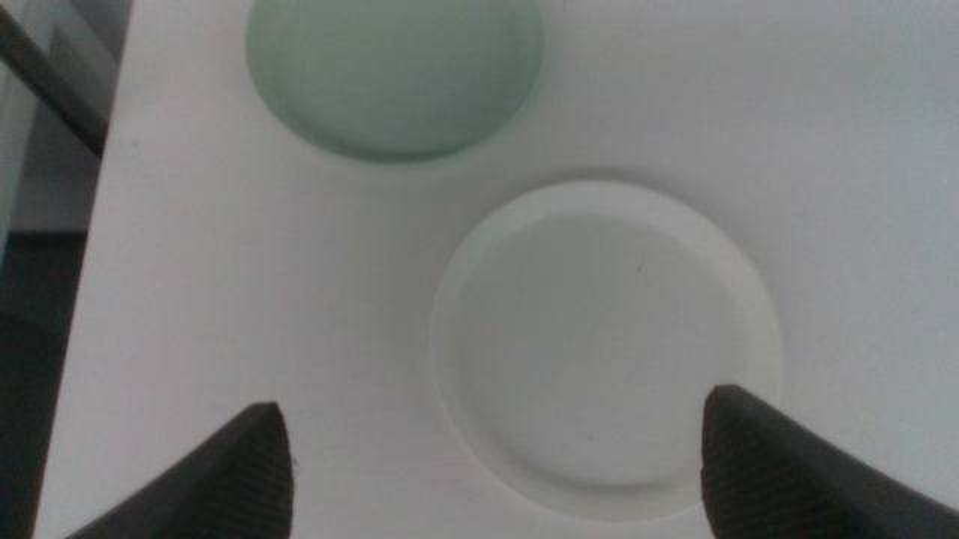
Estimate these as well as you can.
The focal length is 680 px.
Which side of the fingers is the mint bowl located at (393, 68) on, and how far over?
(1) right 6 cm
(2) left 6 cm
(2) left 6 cm
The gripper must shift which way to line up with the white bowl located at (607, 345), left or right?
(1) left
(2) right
(2) right
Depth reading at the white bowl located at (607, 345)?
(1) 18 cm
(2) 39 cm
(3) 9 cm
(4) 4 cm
(2) 39 cm
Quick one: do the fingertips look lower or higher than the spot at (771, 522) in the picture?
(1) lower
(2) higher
(2) higher
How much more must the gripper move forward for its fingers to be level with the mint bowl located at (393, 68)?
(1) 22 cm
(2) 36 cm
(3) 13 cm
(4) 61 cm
(2) 36 cm
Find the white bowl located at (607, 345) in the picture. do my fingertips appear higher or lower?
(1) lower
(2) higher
(1) lower
